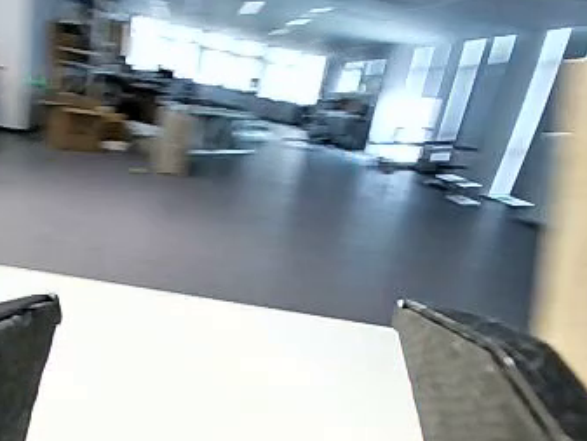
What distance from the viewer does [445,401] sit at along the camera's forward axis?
0.260ft

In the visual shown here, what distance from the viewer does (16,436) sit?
0.076m

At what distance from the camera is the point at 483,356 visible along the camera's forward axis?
7.0 cm

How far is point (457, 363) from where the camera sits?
0.250 feet

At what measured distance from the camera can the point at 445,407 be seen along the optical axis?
0.079 m

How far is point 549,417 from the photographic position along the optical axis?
0.192ft

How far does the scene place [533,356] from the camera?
6.8 centimetres

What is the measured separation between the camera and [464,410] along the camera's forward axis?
7.3cm
